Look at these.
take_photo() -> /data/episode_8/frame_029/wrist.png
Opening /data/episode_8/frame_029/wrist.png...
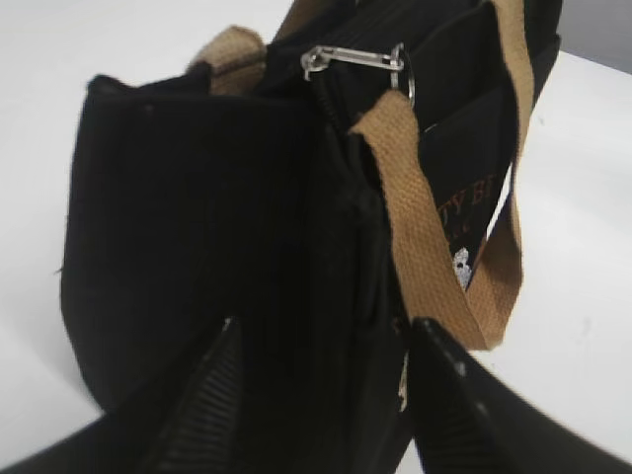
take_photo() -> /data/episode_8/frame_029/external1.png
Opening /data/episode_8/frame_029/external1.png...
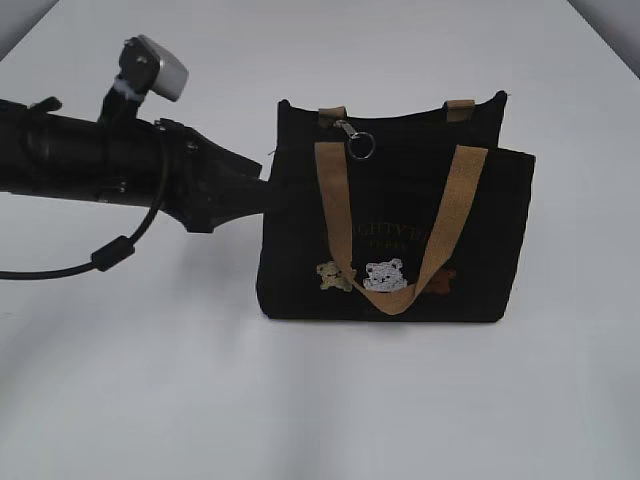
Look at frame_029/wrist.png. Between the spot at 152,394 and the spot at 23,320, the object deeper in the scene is the spot at 23,320.
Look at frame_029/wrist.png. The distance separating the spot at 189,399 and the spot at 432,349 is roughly 4.9 centimetres.
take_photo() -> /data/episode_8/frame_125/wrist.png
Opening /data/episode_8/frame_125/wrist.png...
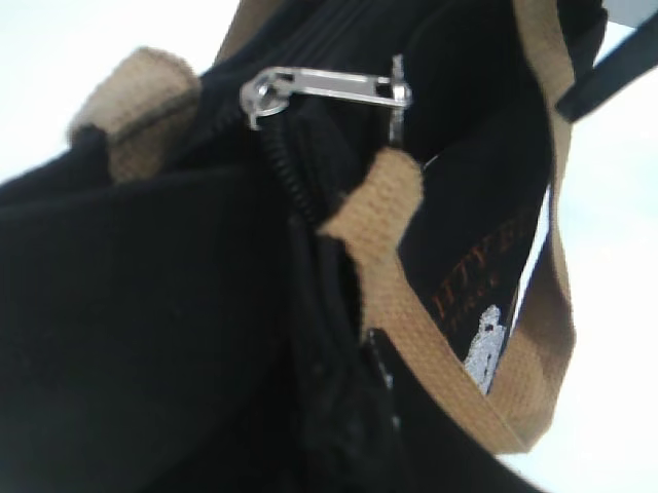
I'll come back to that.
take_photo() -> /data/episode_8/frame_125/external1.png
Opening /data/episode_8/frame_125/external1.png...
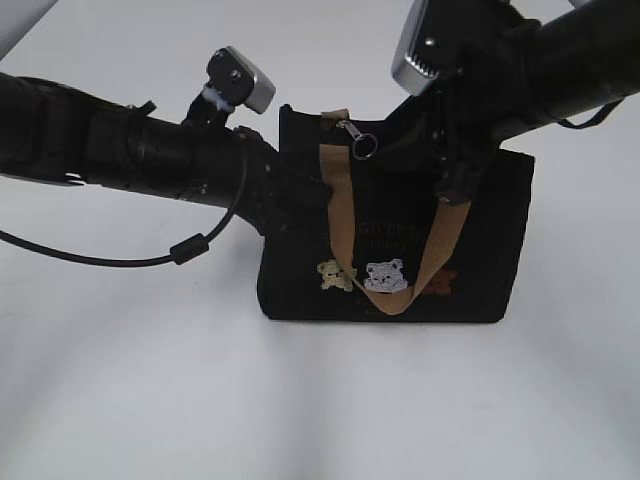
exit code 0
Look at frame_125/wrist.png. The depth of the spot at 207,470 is 6.5 centimetres.
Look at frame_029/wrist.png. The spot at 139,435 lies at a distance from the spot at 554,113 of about 43.1 centimetres.
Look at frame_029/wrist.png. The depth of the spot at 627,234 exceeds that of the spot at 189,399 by 24.5 centimetres.
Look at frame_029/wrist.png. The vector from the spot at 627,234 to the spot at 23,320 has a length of 37.6 centimetres.
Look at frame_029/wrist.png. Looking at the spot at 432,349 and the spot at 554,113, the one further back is the spot at 554,113.
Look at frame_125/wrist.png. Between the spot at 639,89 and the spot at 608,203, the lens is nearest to the spot at 608,203.
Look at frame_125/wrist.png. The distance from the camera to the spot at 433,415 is 8.0 centimetres.
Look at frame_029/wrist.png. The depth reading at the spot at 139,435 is 7.0 centimetres.
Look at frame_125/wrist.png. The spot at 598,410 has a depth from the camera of 23.0 centimetres.
